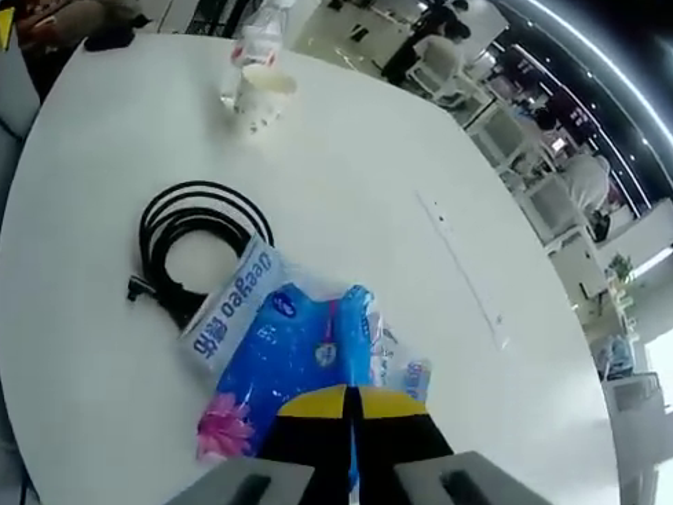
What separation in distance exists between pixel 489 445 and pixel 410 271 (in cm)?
28.9

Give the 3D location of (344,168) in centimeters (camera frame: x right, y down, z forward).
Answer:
(1.3, -14.1, 47.5)

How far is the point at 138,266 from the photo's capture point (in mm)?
217

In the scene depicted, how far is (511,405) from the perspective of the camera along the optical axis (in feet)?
1.219

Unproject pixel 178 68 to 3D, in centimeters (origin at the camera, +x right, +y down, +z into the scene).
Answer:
(-29.6, -34.1, 39.8)

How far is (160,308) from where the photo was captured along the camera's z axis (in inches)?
8.27

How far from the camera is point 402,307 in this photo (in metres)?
0.364

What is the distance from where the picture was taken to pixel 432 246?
487 mm

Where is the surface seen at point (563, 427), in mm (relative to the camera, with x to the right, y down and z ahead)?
(519, 402, 422)

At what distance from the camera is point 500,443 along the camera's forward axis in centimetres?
31.3

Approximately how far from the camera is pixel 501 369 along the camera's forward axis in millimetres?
407

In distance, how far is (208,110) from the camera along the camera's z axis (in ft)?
1.238

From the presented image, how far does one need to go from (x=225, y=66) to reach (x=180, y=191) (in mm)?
375

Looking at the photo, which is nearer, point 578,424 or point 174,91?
point 174,91

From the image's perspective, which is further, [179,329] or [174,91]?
[174,91]

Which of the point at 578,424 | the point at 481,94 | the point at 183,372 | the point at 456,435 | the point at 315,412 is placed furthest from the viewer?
the point at 481,94

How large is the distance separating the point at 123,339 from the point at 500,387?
504mm

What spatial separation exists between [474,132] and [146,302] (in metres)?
3.009

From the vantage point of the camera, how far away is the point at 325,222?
376 millimetres

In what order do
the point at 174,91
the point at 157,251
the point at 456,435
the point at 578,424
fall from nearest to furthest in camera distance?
the point at 157,251
the point at 456,435
the point at 174,91
the point at 578,424

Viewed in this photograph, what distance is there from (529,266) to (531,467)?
0.604 m

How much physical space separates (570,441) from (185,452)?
30.79 inches

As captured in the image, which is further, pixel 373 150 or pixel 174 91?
pixel 373 150
